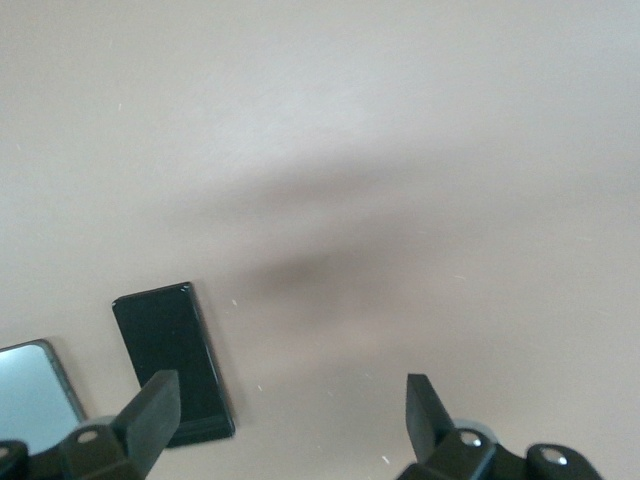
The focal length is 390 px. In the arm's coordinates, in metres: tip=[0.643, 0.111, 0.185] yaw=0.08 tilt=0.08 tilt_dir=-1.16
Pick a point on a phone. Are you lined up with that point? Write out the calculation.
Phone: at (163, 332)
Spot straight below the gripper: (302, 267)
Error right in the picture ≈ -0.129 m
Error up in the picture ≈ -0.058 m
Picture right, in the arm's axes = (cos(yaw), sin(yaw)) = (cos(0.08), sin(0.08)) = (0.997, 0.080)
Picture up, in the arm's axes = (-sin(yaw), cos(yaw)) = (-0.080, 0.997)
Move = error right * picture right + error up * picture up = -0.129 * (0.997, 0.080) + (-0.058) * (-0.080, 0.997) = (-0.124, -0.068) m
New position = tip + move = (0.643, 0.111) + (-0.124, -0.068) = (0.519, 0.043) m
Distance to move = sqrt((-0.124)^2 + (-0.068)^2) = 0.141 m
Lined up (within 0.02 m)? 0.141 >= 0.02, so no
